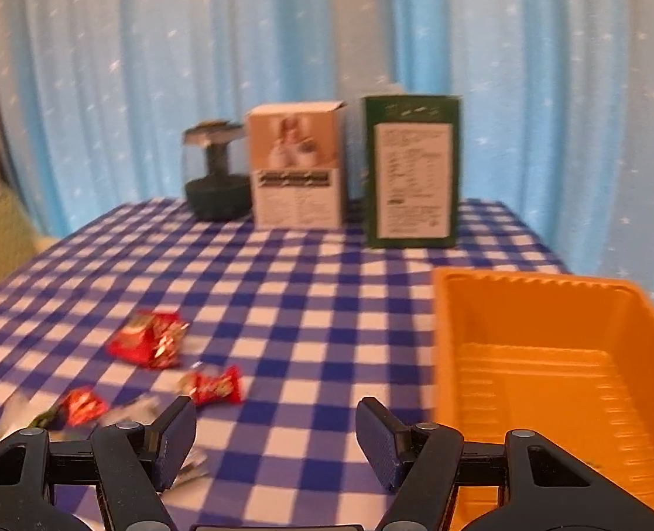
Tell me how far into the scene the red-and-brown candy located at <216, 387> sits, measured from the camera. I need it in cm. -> It's about 31.6 cm away.
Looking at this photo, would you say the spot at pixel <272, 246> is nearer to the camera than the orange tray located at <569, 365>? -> No
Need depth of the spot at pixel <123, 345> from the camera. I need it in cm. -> Looks like 36.6 cm.
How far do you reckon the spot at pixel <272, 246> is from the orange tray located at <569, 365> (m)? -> 0.406 m
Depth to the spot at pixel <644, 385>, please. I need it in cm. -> Its depth is about 28.1 cm.
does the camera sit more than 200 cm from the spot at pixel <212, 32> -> No
